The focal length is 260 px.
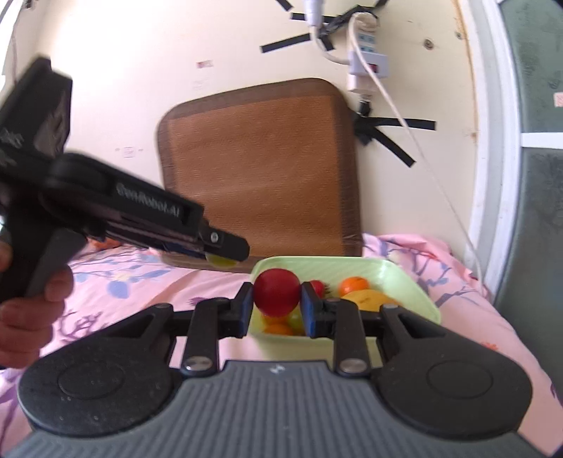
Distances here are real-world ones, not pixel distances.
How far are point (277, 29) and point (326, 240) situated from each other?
0.424 m

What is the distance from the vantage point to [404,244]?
44.1 cm

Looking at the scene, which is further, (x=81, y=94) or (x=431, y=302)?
(x=81, y=94)

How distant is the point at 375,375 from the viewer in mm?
52

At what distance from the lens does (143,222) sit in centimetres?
11.0

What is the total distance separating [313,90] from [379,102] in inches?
4.94

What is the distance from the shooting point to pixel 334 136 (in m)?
0.428

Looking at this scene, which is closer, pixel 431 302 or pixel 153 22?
pixel 431 302

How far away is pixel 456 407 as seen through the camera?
0.035m

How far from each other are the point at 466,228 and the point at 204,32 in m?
0.682

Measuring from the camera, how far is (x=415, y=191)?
17.58 inches

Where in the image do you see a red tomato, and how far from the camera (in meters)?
(277,291), 0.127 meters

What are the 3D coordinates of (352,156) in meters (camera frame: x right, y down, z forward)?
(0.134, -0.120, 0.431)

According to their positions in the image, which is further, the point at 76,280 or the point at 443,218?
the point at 443,218

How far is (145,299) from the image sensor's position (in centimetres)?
31.2

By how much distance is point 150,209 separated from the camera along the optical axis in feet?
0.350

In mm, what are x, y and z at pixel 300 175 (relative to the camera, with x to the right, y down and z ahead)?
(45, -88, 454)

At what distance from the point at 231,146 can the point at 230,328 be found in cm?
42.4
